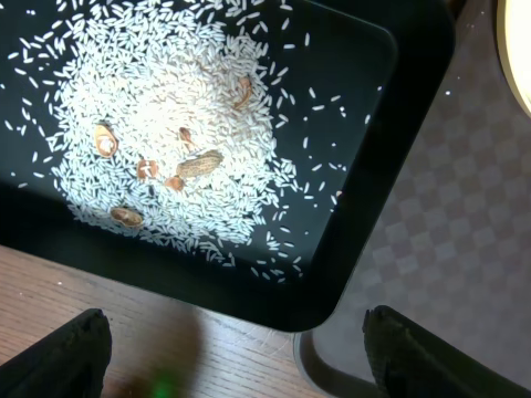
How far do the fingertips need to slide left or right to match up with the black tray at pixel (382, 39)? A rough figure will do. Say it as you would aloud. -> right eighty-three millimetres
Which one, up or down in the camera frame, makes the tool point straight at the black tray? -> up
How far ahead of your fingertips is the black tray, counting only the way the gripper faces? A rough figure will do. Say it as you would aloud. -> one hundred forty-six millimetres
